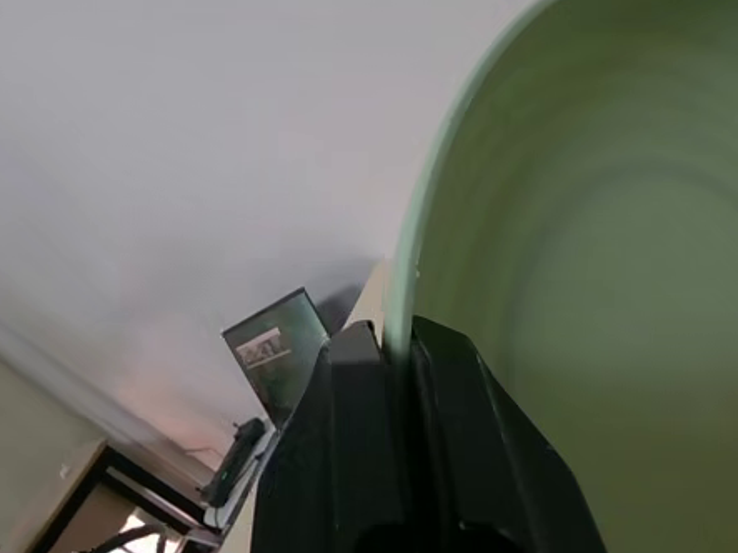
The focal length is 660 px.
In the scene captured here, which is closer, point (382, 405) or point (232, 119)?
point (382, 405)

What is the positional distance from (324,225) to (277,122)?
0.169 meters

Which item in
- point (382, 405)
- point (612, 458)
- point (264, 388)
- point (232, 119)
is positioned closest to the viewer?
point (382, 405)

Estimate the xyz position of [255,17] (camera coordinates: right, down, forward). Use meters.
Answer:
(-0.122, -0.280, 0.704)

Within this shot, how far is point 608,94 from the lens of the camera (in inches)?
5.61

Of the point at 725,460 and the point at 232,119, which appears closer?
the point at 725,460

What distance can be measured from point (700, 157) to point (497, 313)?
7.1 centimetres

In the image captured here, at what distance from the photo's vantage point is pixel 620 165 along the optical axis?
14.7cm

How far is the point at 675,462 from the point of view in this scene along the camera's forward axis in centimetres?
13.7

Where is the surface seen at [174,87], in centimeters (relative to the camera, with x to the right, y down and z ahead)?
(-25.4, -24.6, 84.2)

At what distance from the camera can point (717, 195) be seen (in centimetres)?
15.9

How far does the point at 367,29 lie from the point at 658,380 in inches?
23.14

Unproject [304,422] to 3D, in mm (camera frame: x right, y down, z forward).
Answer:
(-7, 17, 75)

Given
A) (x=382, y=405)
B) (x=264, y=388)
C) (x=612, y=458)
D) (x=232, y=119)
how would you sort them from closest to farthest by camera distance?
(x=382, y=405)
(x=612, y=458)
(x=232, y=119)
(x=264, y=388)

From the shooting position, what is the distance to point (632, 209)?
0.146 m

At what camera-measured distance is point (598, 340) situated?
0.442ft

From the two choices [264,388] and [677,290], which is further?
[264,388]

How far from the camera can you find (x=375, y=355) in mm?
81

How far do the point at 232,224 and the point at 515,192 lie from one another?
3.008 feet

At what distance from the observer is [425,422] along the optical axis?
0.075m

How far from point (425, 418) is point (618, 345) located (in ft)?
0.249

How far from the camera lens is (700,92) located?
0.509 feet

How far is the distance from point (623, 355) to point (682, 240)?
0.109ft
